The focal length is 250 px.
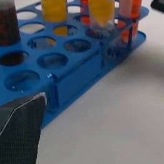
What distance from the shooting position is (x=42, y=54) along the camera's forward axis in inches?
9.39

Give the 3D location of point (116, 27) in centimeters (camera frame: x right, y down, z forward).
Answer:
(4.0, -6.3, 28.3)

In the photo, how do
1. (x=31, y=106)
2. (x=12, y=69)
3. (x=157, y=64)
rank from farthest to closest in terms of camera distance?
(x=157, y=64), (x=12, y=69), (x=31, y=106)

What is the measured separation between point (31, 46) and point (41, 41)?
1.2 centimetres

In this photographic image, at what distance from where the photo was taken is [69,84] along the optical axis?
236 mm

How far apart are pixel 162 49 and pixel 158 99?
10.6 cm

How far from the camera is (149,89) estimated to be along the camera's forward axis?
0.260 meters

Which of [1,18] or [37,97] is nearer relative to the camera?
[37,97]

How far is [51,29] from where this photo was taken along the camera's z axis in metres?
0.280

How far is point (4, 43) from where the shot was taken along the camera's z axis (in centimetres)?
24.7

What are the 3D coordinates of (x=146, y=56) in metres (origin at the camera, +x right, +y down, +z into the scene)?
(0.083, -0.033, 0.314)

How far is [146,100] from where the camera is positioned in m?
0.246

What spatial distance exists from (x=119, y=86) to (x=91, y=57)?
46mm

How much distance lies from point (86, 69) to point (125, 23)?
3.35 inches

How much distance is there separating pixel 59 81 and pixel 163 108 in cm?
10.3

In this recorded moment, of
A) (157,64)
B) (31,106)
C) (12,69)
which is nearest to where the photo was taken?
(31,106)

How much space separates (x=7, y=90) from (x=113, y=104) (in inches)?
3.96

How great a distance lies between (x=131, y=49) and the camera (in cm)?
31.7

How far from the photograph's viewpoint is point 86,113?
9.28 inches

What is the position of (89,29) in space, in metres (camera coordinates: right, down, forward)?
(0.009, -0.059, 0.279)

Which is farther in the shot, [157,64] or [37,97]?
[157,64]

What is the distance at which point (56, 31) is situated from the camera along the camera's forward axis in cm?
28.6
